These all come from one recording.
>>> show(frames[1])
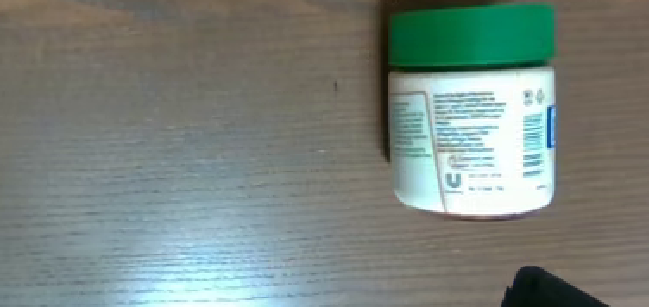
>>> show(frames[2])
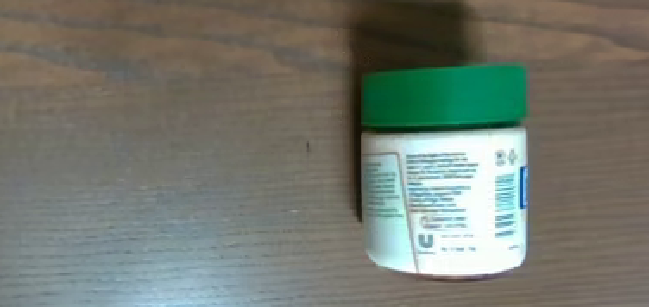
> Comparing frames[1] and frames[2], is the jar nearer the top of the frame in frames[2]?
no
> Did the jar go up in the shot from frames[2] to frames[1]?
yes
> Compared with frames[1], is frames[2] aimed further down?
no
